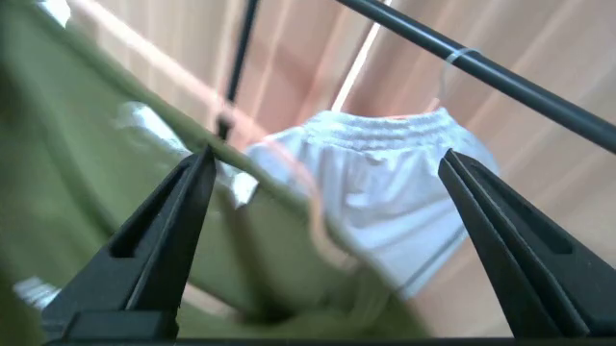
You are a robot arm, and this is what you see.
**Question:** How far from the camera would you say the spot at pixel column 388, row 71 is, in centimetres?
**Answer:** 68.6 centimetres, roughly.

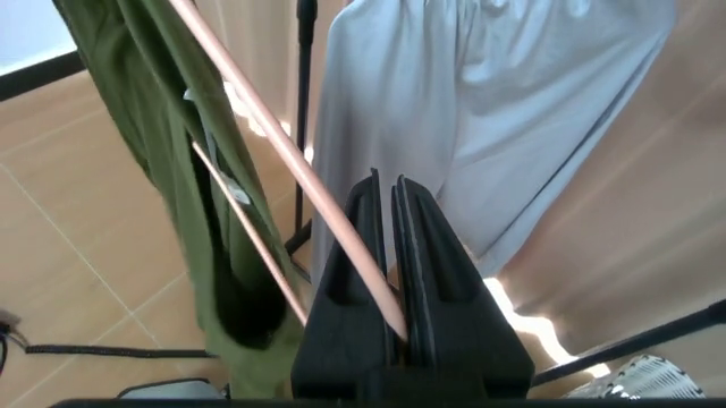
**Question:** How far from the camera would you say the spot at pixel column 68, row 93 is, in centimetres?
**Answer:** 144.7 centimetres, roughly.

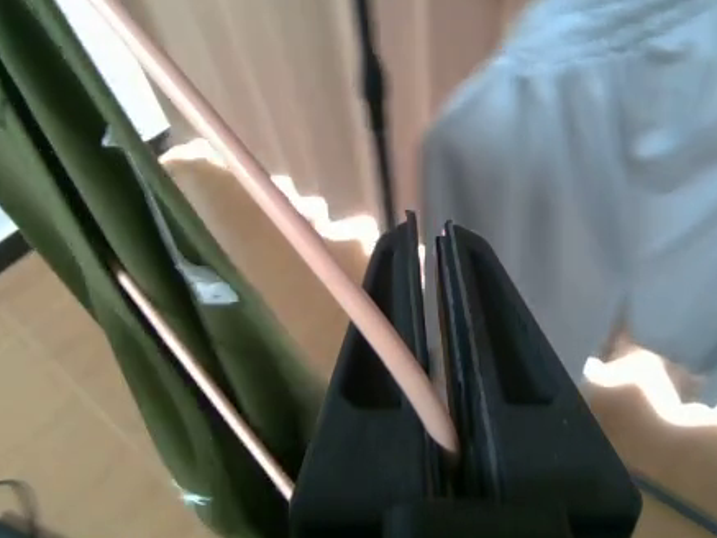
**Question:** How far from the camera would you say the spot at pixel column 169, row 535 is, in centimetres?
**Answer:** 116.4 centimetres, roughly.

